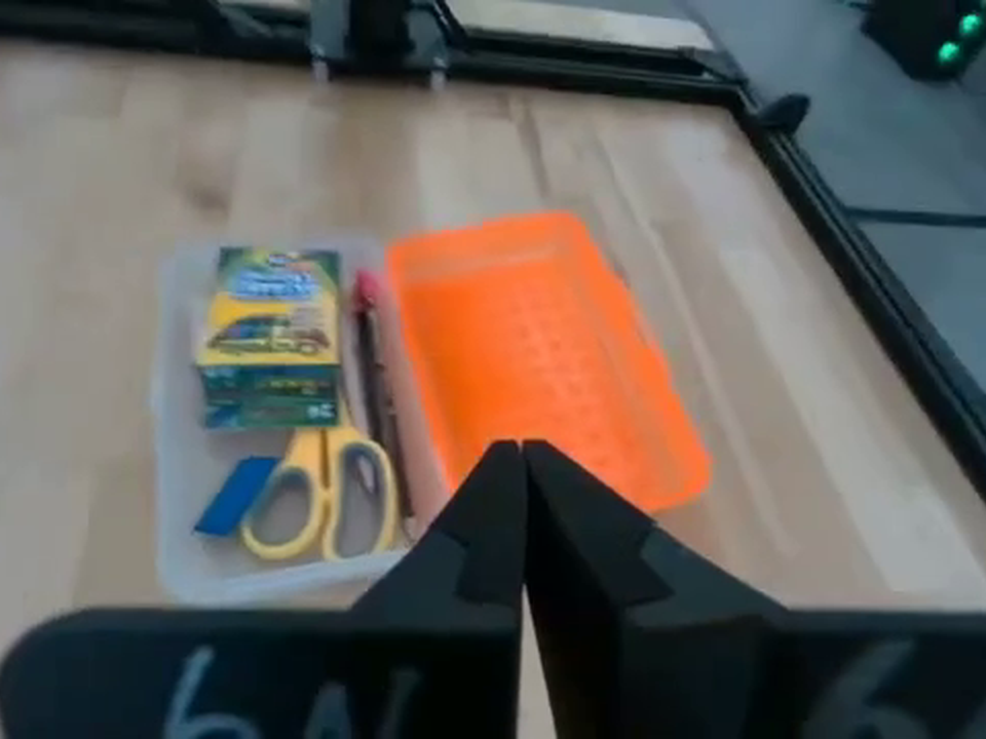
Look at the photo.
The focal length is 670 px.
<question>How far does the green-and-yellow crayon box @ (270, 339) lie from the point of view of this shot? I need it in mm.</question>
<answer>352 mm.</answer>
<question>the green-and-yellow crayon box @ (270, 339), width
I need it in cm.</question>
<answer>7.1 cm.</answer>
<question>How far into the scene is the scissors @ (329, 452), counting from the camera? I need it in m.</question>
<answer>0.349 m.</answer>
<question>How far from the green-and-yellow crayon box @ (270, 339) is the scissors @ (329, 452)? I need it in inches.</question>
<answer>2.7 in.</answer>
